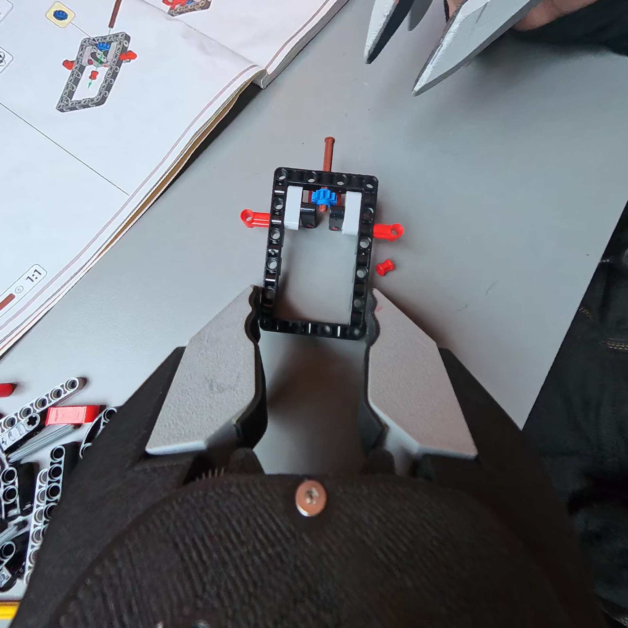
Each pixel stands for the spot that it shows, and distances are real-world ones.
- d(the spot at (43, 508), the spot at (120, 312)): 0.097 m
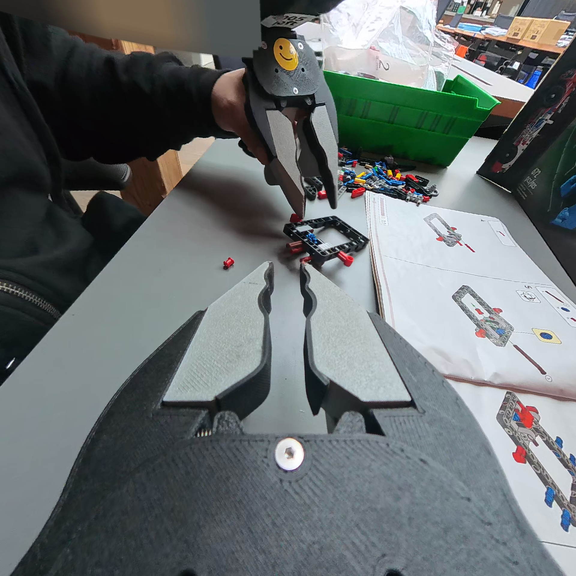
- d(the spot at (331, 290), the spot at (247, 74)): 0.221 m
